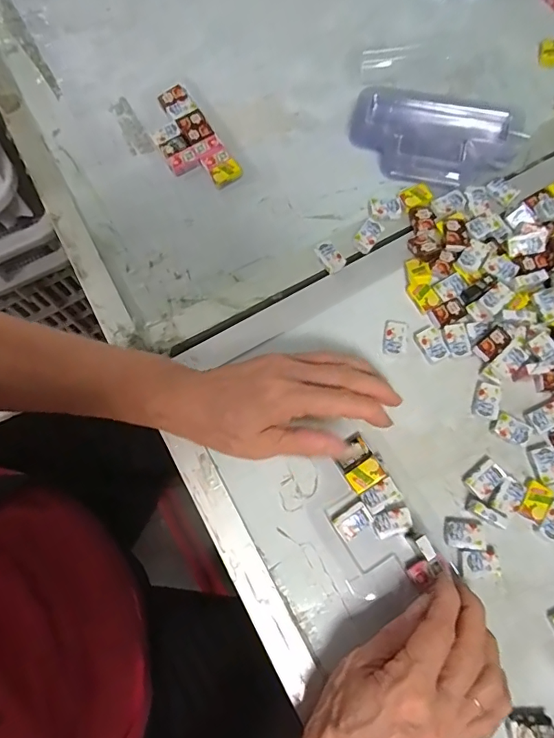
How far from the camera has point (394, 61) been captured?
46.1 centimetres

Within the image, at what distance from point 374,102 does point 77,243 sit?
0.948ft

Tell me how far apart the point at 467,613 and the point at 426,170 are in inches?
13.27

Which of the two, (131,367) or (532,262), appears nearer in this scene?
(131,367)

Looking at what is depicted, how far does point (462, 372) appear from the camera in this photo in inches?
14.24

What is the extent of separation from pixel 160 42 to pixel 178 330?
0.313 m

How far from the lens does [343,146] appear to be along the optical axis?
0.431 m

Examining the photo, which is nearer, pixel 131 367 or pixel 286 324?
pixel 131 367

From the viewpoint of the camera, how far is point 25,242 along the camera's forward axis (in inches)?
22.17

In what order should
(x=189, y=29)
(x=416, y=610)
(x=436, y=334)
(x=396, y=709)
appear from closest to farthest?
(x=396, y=709), (x=416, y=610), (x=436, y=334), (x=189, y=29)

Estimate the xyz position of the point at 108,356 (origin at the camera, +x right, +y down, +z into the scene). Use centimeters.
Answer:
(-11.0, -0.8, 30.7)

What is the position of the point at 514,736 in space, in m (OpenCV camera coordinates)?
(0.147, 0.227, 0.290)

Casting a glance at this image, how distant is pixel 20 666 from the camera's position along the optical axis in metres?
0.233

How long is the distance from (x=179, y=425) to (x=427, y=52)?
0.437m

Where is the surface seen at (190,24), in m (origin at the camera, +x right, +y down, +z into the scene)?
(-0.087, -0.346, 0.472)

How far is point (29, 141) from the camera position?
1.451 feet

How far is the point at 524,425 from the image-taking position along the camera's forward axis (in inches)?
13.55

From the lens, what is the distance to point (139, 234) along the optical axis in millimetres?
411

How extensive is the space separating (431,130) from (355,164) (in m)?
0.069

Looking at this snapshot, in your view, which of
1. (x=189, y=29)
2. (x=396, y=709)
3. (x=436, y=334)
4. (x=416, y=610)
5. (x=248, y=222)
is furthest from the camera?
(x=189, y=29)

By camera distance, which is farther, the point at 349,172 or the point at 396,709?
the point at 349,172

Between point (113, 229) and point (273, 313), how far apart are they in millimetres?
166

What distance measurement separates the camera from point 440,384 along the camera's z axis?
360 millimetres
